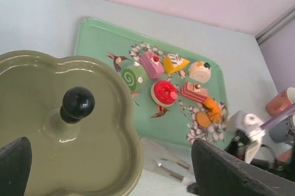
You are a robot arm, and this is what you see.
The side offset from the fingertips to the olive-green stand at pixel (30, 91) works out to 8.8 centimetres to the left.
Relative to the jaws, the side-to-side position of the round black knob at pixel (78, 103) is 2.8 centimetres to the left.
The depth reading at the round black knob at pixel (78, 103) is 25.1 centimetres.
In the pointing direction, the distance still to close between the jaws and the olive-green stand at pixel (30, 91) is 13.5 centimetres.
